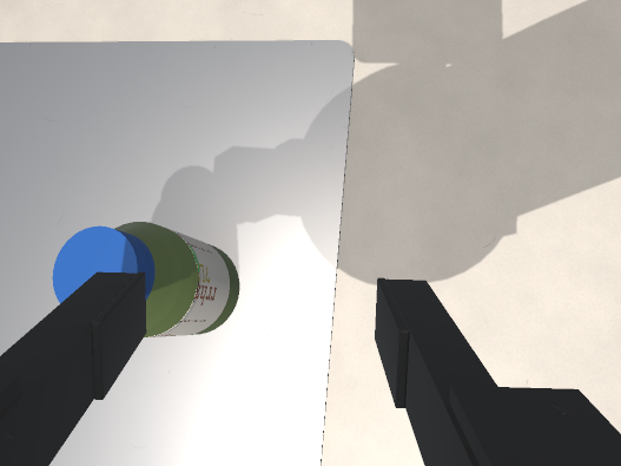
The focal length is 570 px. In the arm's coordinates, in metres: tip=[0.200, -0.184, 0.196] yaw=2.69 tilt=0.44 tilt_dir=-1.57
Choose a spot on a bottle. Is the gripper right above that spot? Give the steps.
Bottle: pixel (172, 270)
Going straight down, the gripper lands at: (317, 311)
Error right in the picture: about -0.040 m
Error up in the picture: about 0.012 m
Picture right, in the arm's axes = (cos(yaw), sin(yaw)) = (cos(2.69), sin(2.69)) = (-0.900, 0.436)
Picture up, in the arm's axes = (-sin(yaw), cos(yaw)) = (-0.436, -0.900)
Move = error right * picture right + error up * picture up = -0.040 * (-0.900, 0.436) + 0.012 * (-0.436, -0.900) = (0.031, -0.028) m
Goal = tip + move = (0.200, -0.184) + (0.031, -0.028) = (0.231, -0.212) m
Length of the move = sqrt(0.031^2 + (-0.028)^2) = 0.042 m
Lined up (within 0.02 m)? 0.042 >= 0.02, so no
